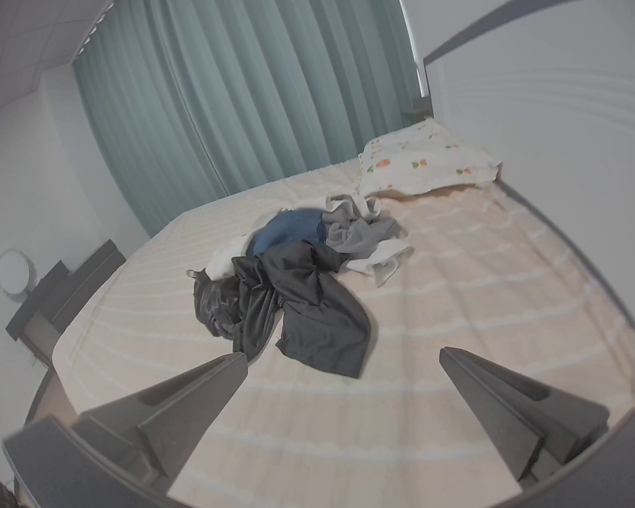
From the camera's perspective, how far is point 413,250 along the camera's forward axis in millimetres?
392

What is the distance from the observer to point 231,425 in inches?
9.48

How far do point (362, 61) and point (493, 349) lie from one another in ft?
5.203

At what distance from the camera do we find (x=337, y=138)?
1372 mm

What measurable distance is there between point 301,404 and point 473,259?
360 millimetres

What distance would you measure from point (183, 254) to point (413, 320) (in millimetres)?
916

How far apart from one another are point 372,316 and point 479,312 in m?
0.161

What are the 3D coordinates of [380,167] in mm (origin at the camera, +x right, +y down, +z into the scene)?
(188, -262, 598)

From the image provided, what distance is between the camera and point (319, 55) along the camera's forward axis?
104.0 cm

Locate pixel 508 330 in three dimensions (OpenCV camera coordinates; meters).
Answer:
(0.249, 0.104, 0.206)

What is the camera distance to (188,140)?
61.88 inches

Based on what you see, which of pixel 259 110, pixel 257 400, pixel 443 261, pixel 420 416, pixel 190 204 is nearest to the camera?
pixel 420 416

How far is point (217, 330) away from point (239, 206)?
86.3 centimetres

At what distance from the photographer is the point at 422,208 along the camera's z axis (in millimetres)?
495

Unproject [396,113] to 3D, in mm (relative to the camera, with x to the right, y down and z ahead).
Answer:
(530, -970, 1221)

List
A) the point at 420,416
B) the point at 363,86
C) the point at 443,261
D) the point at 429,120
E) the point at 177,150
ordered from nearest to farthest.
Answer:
the point at 420,416 < the point at 443,261 < the point at 429,120 < the point at 363,86 < the point at 177,150

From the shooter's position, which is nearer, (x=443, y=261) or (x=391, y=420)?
(x=391, y=420)

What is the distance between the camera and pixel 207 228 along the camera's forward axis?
1010mm

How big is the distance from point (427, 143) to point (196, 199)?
6.837ft

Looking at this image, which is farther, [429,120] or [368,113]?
[368,113]

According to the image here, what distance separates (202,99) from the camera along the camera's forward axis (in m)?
1.335

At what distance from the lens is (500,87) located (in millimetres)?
289

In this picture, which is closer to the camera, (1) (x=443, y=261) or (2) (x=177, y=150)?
(1) (x=443, y=261)
